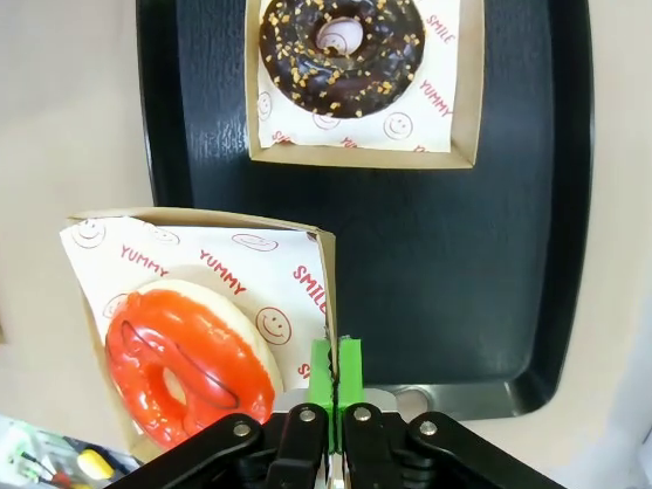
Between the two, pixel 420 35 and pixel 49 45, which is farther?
pixel 49 45

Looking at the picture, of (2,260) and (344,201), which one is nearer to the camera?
(344,201)

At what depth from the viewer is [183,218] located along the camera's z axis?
14.9 centimetres

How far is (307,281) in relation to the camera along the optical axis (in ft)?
0.471

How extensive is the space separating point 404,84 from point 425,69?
0.031 metres

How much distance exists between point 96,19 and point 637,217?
0.433 meters

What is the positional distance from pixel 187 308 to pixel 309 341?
0.045 meters

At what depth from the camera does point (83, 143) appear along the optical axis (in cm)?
29.2

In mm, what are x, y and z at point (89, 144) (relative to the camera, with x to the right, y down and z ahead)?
(-185, -79, 292)

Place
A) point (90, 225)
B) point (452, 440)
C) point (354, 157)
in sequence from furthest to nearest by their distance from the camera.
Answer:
1. point (354, 157)
2. point (90, 225)
3. point (452, 440)

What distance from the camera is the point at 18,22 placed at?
0.860 ft

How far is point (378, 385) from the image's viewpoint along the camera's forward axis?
0.321 meters

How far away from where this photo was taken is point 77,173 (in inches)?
11.85

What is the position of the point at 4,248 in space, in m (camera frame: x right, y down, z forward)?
(-0.319, 0.003, 0.336)

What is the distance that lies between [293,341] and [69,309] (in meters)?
0.300

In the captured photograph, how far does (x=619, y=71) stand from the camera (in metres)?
0.227

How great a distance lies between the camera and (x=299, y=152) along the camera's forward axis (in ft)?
0.814
